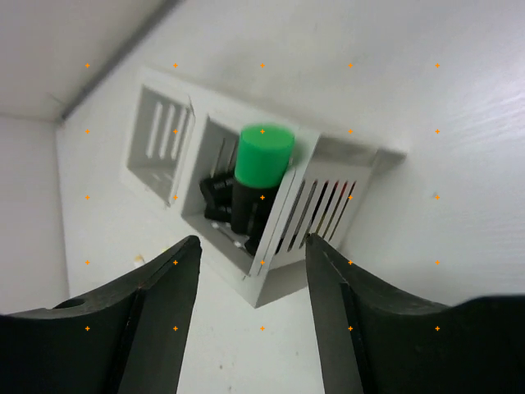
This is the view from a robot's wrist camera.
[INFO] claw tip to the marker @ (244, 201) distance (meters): 0.039
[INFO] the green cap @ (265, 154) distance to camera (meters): 0.159
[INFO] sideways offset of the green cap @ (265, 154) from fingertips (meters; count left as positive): -0.006
